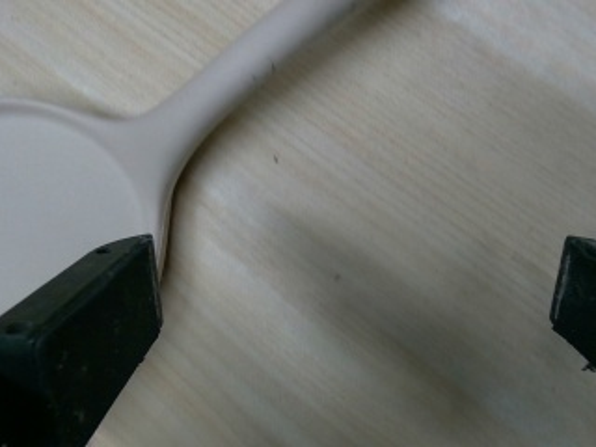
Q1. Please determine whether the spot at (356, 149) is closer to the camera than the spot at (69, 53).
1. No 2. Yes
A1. 2

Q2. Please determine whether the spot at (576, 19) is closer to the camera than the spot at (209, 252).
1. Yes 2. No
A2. 1

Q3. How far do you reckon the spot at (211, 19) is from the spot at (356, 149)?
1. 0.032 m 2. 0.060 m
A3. 2

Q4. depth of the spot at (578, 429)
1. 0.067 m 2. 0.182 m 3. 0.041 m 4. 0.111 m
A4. 4

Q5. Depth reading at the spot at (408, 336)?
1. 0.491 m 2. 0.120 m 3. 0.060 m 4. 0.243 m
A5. 2

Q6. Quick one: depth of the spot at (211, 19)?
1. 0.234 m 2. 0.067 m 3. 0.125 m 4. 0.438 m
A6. 3

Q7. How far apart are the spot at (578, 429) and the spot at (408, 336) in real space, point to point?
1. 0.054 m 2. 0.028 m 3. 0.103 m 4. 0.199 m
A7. 1

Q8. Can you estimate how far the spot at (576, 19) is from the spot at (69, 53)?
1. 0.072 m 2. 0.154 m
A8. 2

